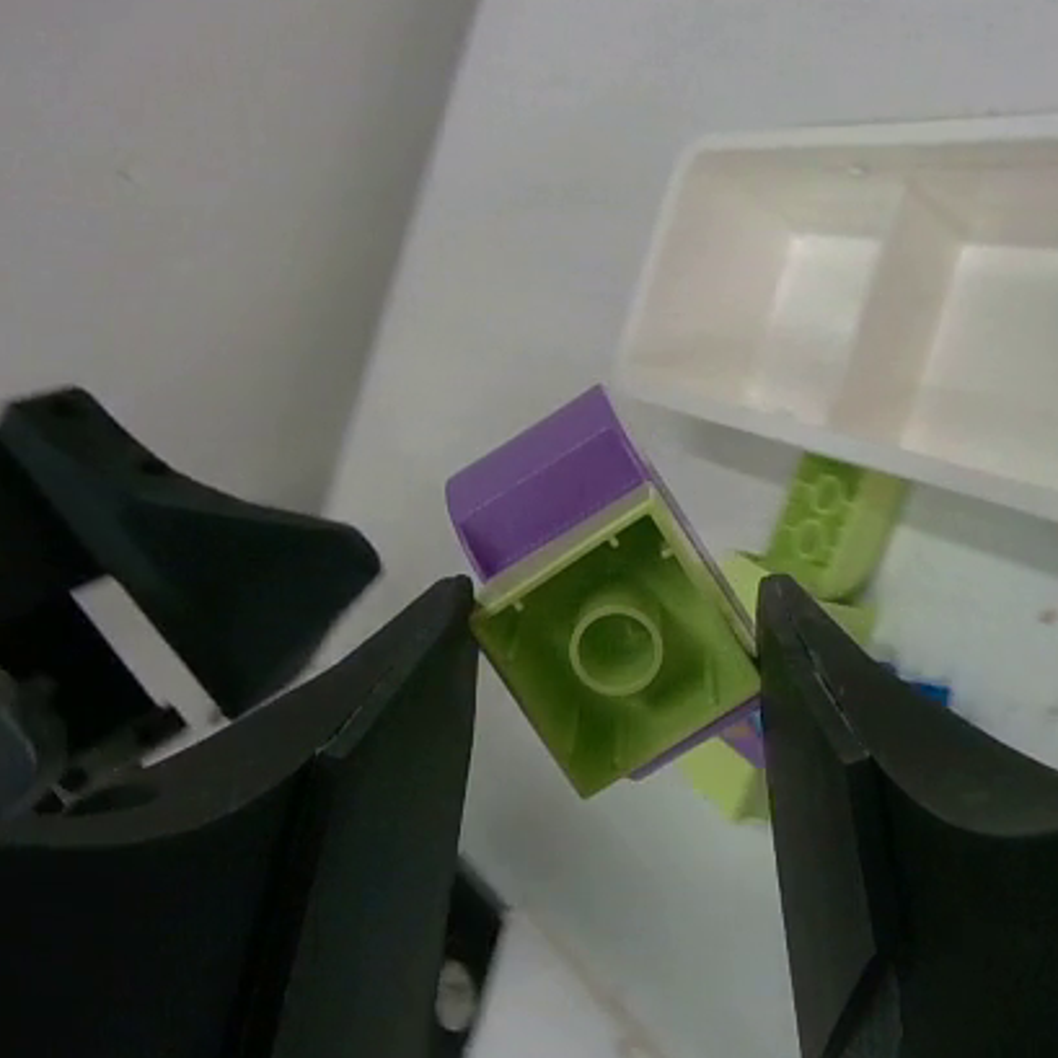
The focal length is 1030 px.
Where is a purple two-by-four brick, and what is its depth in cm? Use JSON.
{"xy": [510, 503], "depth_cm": 16.3}
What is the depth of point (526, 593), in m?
0.142
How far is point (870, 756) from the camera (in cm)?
8.1
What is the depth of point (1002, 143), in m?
0.267
